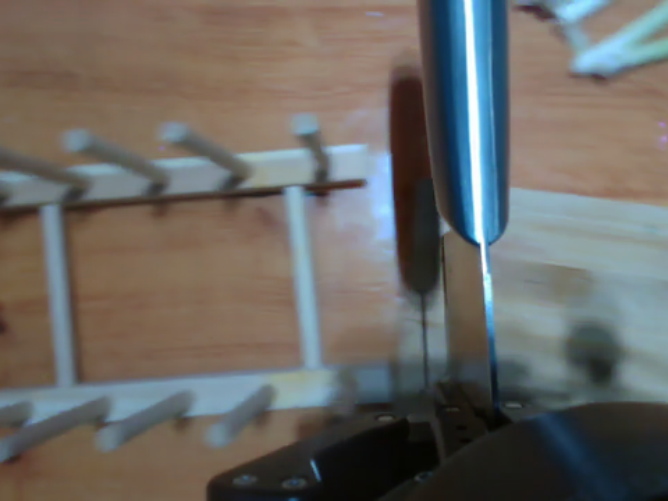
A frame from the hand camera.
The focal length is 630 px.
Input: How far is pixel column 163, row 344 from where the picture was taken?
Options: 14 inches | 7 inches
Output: 14 inches
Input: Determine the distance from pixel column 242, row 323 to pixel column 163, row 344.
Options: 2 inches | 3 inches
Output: 2 inches
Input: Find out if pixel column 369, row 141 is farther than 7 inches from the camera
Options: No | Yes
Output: Yes
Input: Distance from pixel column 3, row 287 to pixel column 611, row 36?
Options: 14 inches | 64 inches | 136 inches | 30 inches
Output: 14 inches
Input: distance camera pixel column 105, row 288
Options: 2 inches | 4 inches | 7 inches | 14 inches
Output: 14 inches
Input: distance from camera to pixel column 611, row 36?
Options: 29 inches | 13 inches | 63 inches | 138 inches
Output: 13 inches
